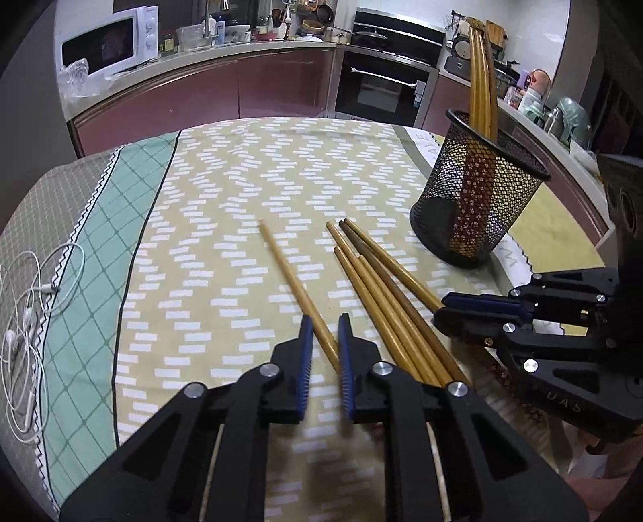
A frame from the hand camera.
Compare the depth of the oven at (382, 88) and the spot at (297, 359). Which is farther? That would be the oven at (382, 88).
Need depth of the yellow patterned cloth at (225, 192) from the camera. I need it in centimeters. Roughly 19.0 centimeters.
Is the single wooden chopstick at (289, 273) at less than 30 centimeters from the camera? Yes.
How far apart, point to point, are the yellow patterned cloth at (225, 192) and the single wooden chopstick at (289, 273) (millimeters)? It's about 98 millimeters.
